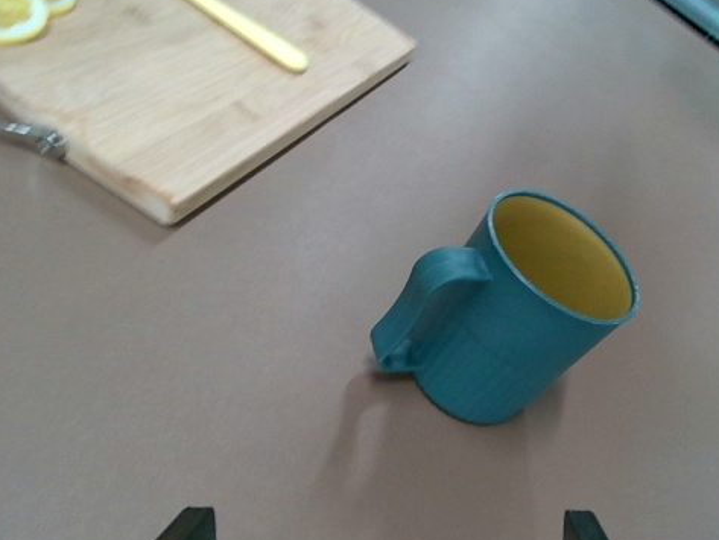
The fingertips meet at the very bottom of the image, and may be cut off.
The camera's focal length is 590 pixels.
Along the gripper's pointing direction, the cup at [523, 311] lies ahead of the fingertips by 8.4 cm.
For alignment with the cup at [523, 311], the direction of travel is right.
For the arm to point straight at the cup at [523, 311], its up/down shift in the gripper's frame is 5.1 cm up.
